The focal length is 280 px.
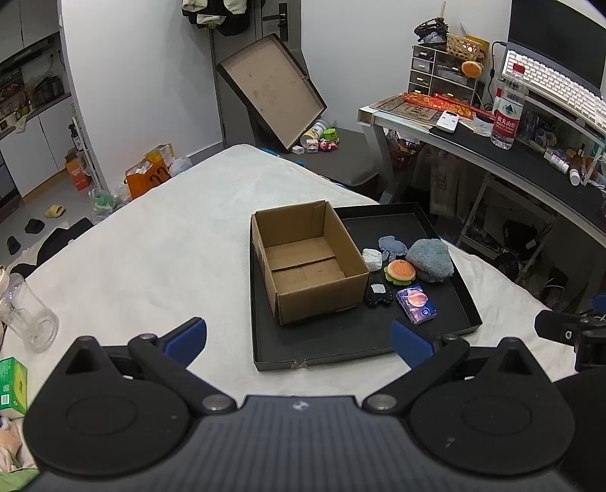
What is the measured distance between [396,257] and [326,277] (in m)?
0.165

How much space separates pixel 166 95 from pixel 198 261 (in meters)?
1.431

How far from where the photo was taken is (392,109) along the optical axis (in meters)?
0.628

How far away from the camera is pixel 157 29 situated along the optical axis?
3.591 ft

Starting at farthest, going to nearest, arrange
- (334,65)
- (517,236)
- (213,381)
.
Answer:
(334,65) → (517,236) → (213,381)

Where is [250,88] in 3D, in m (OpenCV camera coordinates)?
(-0.172, -0.579, 0.862)

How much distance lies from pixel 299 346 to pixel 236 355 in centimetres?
10.7

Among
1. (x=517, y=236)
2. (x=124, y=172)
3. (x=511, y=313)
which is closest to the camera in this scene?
(x=511, y=313)

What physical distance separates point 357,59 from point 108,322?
1235 mm

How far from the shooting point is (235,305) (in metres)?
0.508

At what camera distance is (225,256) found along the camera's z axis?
599mm

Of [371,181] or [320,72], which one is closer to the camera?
[371,181]

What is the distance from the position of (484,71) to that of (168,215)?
3.513ft

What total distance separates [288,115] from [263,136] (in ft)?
0.446

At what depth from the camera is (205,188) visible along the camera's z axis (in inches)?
31.12

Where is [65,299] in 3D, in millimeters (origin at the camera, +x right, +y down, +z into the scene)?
(-573, 115, 510)

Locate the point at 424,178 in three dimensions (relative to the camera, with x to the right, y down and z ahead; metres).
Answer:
(0.523, -0.310, 1.069)

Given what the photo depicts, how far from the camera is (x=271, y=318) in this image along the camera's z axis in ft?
1.602

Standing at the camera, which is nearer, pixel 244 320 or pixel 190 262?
pixel 244 320

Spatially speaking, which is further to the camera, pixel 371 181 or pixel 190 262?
pixel 371 181

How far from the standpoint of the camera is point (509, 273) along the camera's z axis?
0.747m

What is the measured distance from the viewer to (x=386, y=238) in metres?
0.604

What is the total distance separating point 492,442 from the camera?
0.037 metres
